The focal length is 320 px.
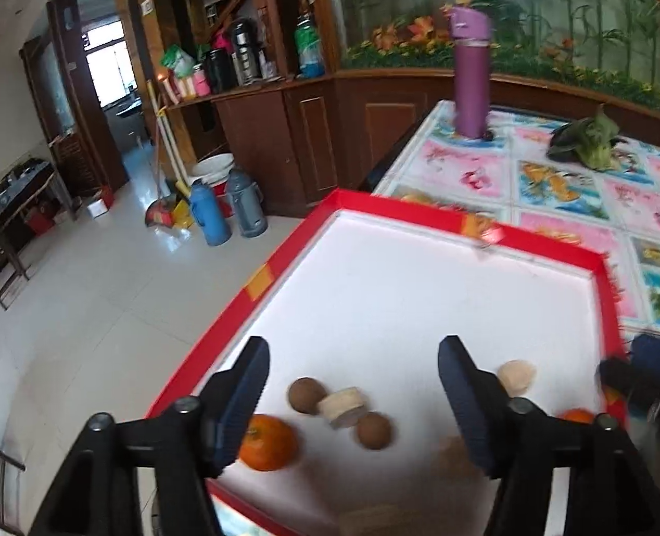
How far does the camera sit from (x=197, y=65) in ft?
4.304

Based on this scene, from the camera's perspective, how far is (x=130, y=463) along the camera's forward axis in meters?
0.063

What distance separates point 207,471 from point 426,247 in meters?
0.245

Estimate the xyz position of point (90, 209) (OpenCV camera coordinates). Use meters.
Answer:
(-2.304, -0.536, 2.392)

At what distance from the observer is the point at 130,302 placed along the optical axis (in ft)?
4.728

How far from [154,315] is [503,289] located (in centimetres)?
149.5

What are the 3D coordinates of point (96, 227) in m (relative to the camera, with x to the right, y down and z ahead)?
(-2.050, -0.338, 2.230)

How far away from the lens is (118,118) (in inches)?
122.80

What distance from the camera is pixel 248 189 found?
1.515 meters

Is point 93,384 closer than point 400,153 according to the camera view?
No

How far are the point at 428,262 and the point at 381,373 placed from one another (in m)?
0.109

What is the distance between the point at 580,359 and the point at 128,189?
3.476m

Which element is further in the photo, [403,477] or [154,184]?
[154,184]

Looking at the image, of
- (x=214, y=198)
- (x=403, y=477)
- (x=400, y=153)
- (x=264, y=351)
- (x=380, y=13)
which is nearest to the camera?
(x=264, y=351)

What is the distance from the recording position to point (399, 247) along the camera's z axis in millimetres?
272

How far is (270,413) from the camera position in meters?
0.179

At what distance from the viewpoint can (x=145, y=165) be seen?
311.9cm
